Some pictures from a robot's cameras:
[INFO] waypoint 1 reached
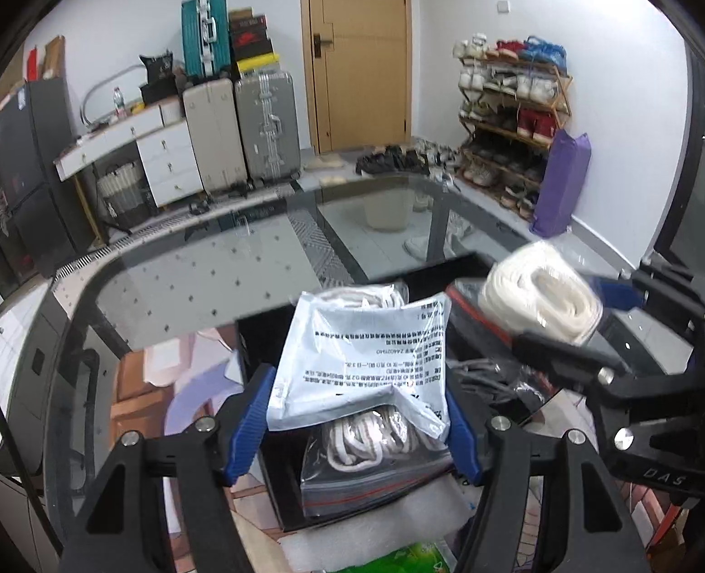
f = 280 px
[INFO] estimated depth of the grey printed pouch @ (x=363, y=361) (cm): 11.5
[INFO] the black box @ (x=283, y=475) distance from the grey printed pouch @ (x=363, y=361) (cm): 6.3
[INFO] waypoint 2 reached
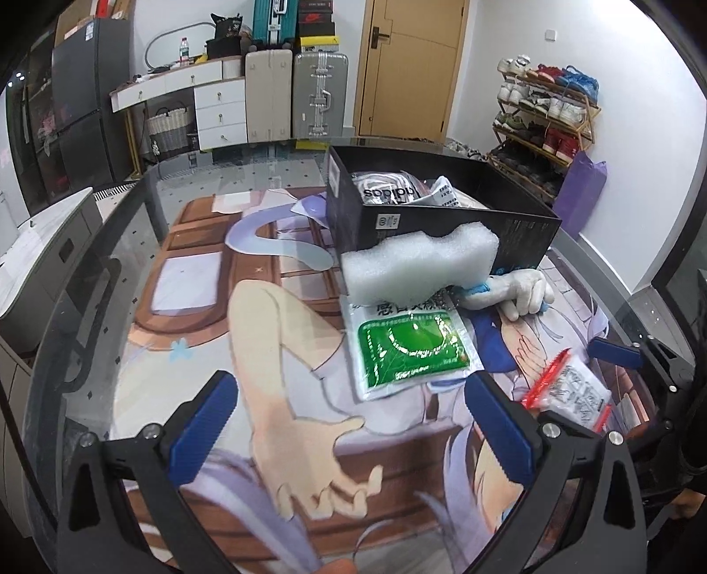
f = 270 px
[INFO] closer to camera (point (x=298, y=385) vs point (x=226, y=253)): point (x=298, y=385)
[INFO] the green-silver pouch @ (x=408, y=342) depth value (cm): 15.5
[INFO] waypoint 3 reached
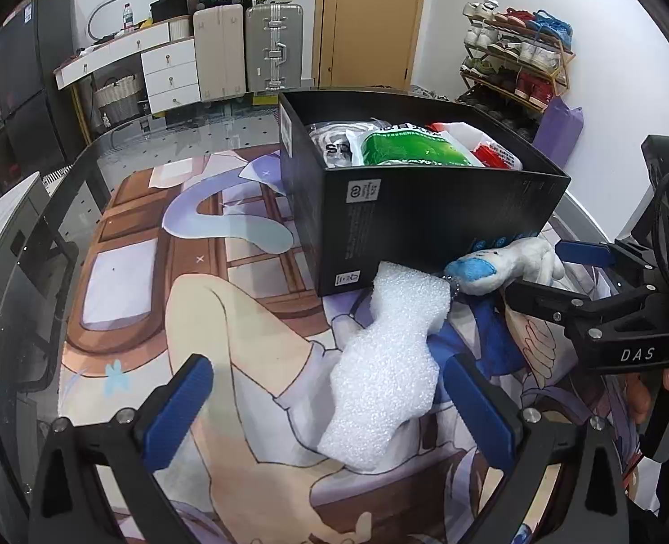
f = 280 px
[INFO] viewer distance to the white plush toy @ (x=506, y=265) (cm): 13.3
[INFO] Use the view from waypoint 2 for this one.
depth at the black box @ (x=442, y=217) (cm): 14.8
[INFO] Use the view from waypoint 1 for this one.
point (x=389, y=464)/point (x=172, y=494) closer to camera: point (x=389, y=464)
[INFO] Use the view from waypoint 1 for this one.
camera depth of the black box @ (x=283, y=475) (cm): 9.9
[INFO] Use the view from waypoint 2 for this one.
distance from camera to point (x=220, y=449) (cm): 10.8
